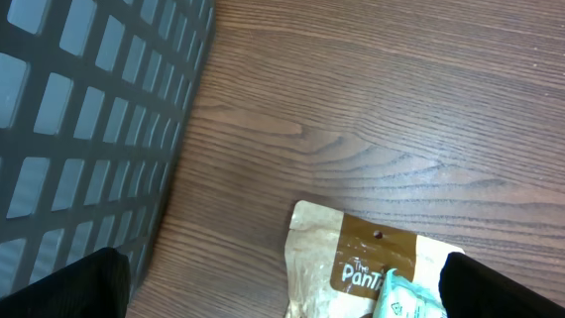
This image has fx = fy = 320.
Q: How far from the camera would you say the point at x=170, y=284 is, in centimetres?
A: 31.7 centimetres.
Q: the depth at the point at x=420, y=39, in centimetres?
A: 29.9 centimetres.
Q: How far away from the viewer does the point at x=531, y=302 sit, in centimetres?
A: 6.5 centimetres.
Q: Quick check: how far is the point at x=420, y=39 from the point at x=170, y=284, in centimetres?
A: 33.7 centimetres.
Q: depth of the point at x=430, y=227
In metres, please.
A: 0.290 metres.
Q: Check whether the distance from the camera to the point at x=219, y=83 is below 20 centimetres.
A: No.
